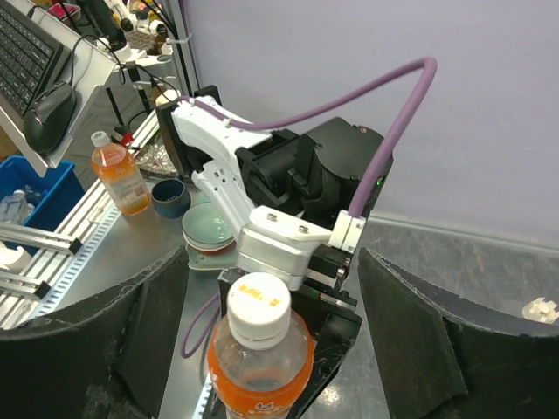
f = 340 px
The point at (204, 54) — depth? 64.8cm
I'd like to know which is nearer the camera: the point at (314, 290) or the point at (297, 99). the point at (314, 290)
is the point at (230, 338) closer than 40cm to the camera yes
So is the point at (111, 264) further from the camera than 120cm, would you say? no
